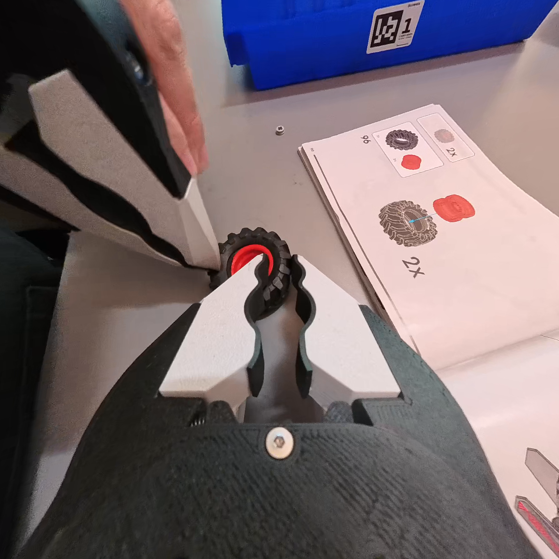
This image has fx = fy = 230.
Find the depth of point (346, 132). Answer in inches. 8.1 in
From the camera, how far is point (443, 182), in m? 0.175 m
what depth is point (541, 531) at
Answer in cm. 10.0 cm
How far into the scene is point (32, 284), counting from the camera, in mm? 174 mm
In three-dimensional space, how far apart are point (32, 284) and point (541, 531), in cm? 32.0 cm
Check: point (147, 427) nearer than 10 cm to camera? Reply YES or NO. YES
